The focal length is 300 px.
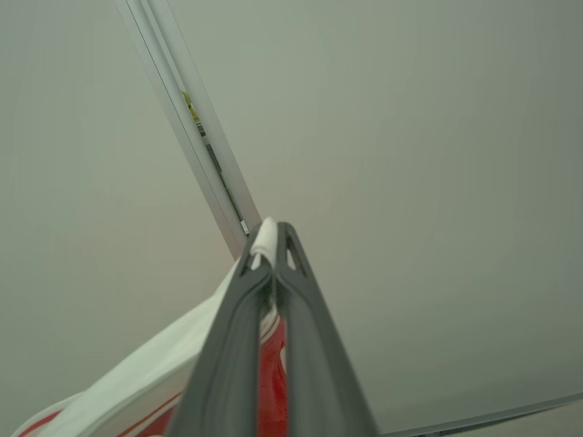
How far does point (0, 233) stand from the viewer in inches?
20.71

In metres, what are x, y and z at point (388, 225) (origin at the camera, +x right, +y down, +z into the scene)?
(0.160, 0.011, 0.504)

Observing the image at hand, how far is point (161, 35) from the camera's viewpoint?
1.513 feet

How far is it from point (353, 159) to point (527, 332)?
1.386 feet

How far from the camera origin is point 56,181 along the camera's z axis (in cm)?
50.3

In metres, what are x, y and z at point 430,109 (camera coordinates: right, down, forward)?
(0.212, -0.166, 0.462)

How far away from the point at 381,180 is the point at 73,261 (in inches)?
22.39

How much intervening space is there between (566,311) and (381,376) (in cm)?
33.0

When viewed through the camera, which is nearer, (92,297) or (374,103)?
(374,103)

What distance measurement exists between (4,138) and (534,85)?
87.0 cm

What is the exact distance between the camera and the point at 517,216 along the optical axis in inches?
19.06

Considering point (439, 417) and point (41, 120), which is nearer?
point (41, 120)

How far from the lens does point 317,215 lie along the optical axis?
0.508 metres

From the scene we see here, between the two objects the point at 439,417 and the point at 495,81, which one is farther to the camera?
the point at 439,417

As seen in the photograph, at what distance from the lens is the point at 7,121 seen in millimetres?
485

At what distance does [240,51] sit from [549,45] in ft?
1.480

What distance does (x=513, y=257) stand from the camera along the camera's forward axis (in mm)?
497

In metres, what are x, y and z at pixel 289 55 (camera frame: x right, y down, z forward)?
(-0.003, -0.252, 0.459)

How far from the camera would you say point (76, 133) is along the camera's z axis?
48.5cm

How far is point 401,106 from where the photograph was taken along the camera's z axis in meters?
0.463

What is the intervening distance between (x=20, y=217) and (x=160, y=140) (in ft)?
1.023
